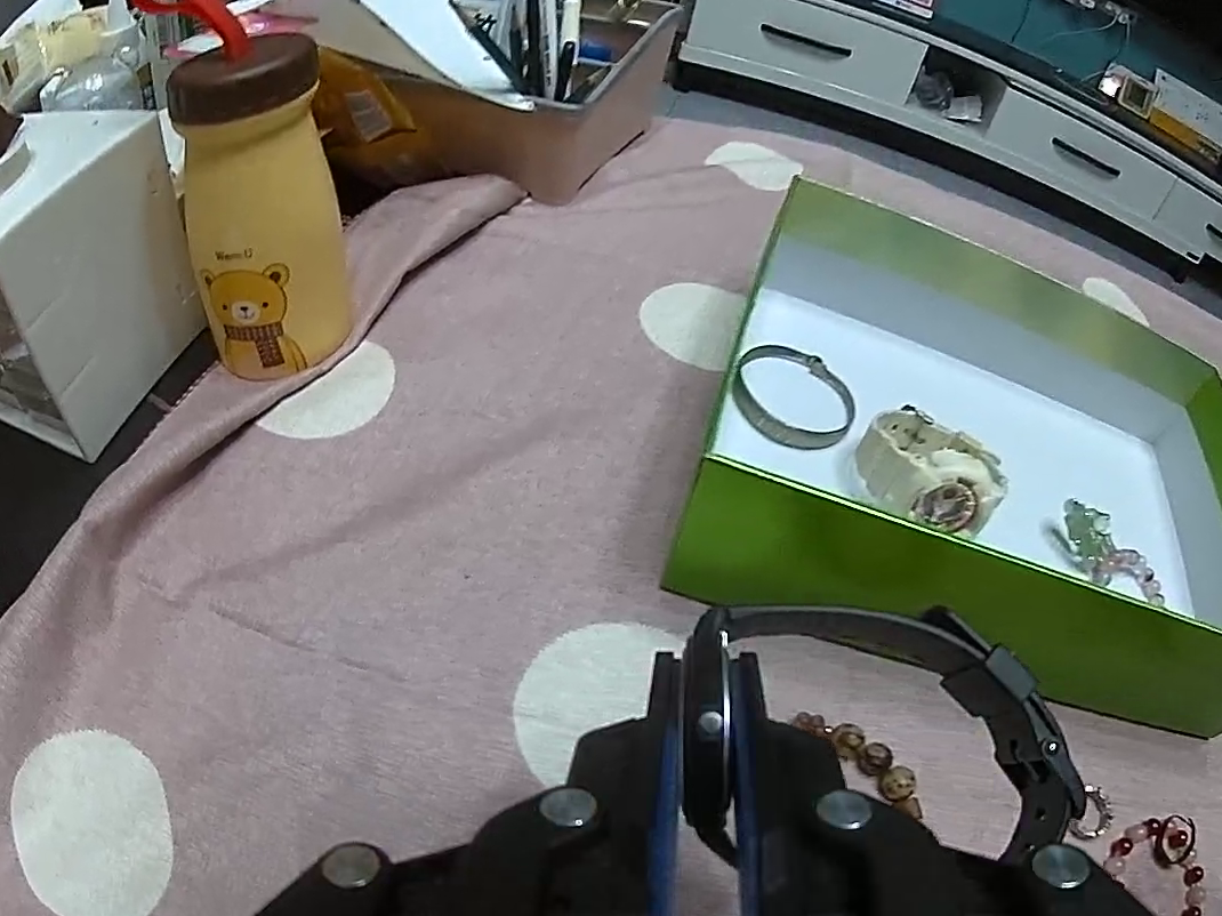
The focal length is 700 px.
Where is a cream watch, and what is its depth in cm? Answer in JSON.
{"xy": [931, 467], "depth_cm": 26.3}
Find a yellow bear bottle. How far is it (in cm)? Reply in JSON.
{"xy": [263, 227], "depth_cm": 21.7}
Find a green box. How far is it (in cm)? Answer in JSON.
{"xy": [931, 570], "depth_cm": 20.7}
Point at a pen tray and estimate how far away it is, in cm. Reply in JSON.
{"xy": [565, 102], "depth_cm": 37.6}
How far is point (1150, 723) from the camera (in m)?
0.253
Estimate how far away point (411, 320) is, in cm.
30.5
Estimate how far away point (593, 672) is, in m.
0.225
